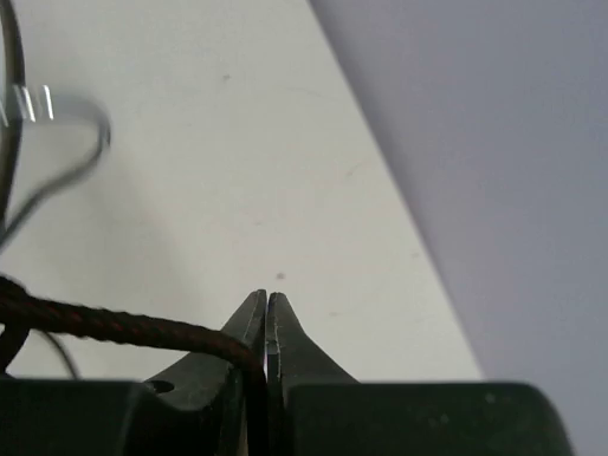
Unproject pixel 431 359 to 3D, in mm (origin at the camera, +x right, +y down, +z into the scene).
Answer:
(151, 157, 546)

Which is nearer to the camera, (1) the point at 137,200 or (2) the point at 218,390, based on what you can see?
(2) the point at 218,390

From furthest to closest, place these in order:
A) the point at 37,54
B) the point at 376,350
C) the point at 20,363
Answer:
the point at 376,350 → the point at 37,54 → the point at 20,363

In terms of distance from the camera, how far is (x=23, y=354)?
0.997 ft

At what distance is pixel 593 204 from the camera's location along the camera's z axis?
44.6cm

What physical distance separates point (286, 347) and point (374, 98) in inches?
19.95

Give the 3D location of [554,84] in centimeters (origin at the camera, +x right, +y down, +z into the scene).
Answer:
(22.6, -12.9, 43.1)

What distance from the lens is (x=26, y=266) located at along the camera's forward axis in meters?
0.319

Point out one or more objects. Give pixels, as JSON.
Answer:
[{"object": "black cord", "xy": [85, 318]}]

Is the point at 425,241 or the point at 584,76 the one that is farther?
the point at 425,241

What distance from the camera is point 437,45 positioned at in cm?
48.9

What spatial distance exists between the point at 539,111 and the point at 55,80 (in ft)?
1.398

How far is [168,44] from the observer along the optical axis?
1.420 ft

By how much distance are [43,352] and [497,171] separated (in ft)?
1.482

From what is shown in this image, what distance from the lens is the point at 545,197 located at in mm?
472

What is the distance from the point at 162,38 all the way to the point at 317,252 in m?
0.252

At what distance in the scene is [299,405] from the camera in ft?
0.112

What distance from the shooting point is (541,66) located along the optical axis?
432 mm
